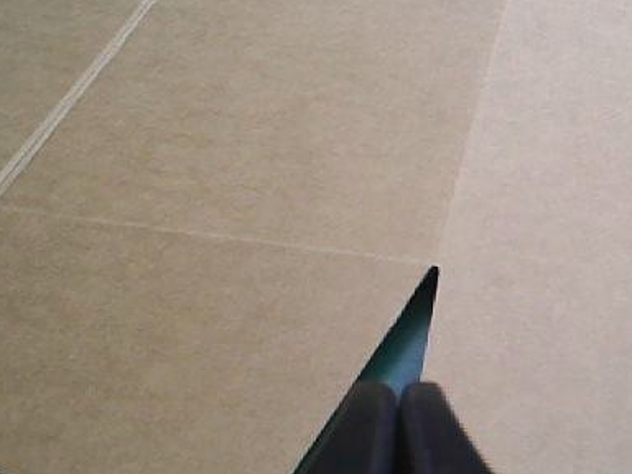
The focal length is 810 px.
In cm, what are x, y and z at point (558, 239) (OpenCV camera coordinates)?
(9.2, 0.1, 30.1)

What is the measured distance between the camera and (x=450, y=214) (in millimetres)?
313

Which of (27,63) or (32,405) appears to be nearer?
(32,405)

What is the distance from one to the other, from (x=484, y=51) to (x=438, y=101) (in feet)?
0.144

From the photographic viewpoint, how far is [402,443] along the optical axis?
0.322 ft

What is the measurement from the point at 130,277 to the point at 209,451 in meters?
0.078

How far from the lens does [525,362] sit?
0.872ft

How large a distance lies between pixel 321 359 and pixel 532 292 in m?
0.079

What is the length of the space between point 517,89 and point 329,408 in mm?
181

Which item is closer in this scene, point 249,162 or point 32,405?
point 32,405

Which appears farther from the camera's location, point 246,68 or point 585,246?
point 246,68

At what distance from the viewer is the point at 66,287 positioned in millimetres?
302

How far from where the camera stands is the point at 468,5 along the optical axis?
41.0cm

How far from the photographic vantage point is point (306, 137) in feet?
1.141

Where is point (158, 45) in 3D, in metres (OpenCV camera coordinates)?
(-0.075, -0.092, 0.399)

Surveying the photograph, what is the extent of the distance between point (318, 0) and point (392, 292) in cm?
19.3

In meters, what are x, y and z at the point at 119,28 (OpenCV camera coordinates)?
(-0.096, -0.102, 0.410)

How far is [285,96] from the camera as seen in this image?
0.368 meters

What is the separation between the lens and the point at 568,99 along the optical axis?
0.356 metres

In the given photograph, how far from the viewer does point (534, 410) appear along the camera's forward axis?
25.4 centimetres

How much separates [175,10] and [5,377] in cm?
21.5
